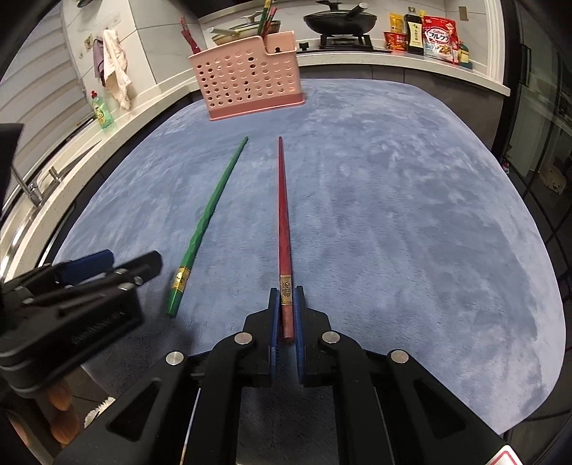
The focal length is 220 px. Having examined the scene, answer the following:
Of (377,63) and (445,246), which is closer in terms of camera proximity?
(445,246)

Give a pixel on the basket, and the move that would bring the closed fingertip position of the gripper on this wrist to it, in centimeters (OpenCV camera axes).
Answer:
[250, 77], offset (-6.5, -31.4, 16.9)

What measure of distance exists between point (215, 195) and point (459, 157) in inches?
11.24

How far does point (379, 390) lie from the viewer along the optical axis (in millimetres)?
62

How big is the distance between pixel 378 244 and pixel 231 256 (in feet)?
0.354

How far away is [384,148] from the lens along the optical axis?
0.219 metres

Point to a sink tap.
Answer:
(27,190)

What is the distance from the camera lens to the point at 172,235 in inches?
7.39

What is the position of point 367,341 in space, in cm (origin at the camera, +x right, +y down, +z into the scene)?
(4.6, 5.7, 11.2)

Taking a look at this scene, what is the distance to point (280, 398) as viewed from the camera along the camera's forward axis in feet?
0.325

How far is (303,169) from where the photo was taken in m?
0.214

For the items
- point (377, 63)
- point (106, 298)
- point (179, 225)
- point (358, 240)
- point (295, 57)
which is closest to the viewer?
point (106, 298)

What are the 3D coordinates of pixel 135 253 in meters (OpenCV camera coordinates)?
(-0.152, 0.013, 0.184)

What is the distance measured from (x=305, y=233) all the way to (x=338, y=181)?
65 mm

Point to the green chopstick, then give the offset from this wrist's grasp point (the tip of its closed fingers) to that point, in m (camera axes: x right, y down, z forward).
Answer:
[206, 217], offset (-0.073, -0.057, 0.058)

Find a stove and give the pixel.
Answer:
(345,42)

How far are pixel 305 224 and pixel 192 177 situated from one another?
0.528 feet

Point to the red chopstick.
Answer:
[284,222]

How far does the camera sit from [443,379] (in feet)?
0.279

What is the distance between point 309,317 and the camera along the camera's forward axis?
0.305ft

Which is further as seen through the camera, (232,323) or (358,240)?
(358,240)

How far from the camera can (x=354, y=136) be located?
0.243m
